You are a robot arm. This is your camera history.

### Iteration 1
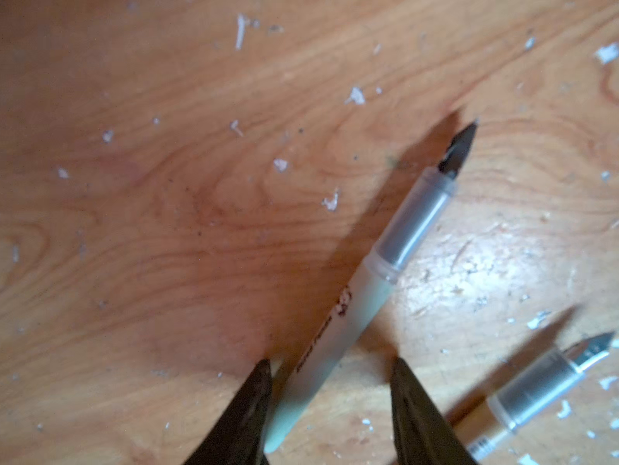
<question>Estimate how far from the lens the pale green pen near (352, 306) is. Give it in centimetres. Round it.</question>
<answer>about 8 cm</answer>
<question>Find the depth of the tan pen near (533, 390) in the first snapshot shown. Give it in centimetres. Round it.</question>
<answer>about 9 cm</answer>
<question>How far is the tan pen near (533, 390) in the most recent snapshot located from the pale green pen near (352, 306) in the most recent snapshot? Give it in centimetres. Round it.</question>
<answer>about 7 cm</answer>

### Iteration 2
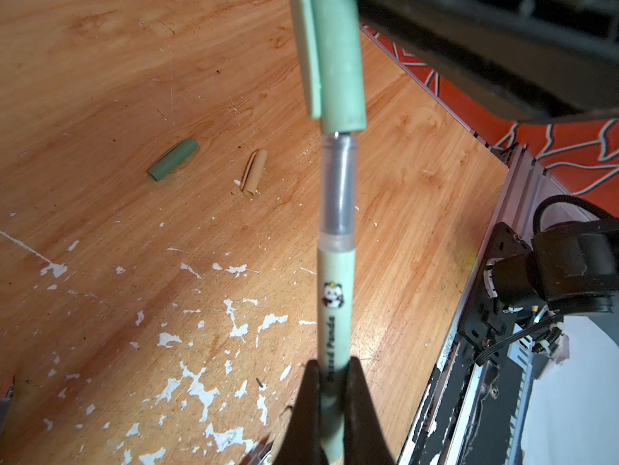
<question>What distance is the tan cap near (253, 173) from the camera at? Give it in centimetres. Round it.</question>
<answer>about 31 cm</answer>

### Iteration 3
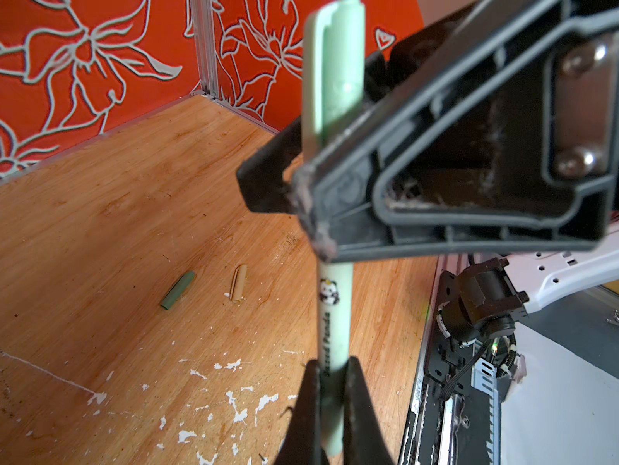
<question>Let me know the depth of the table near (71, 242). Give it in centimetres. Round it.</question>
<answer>about 42 cm</answer>

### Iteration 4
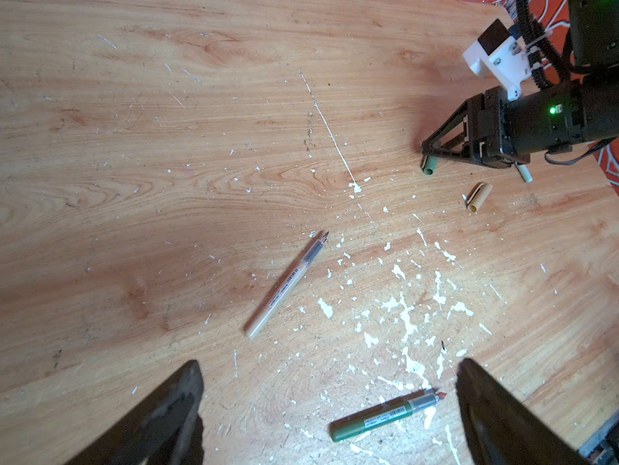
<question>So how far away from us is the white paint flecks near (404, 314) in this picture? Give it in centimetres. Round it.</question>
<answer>about 29 cm</answer>
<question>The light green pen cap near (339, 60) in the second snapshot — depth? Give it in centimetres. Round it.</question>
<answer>about 6 cm</answer>
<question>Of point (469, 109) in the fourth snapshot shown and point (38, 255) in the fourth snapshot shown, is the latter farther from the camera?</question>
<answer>no</answer>
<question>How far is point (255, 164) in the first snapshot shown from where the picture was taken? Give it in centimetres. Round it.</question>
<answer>about 8 cm</answer>
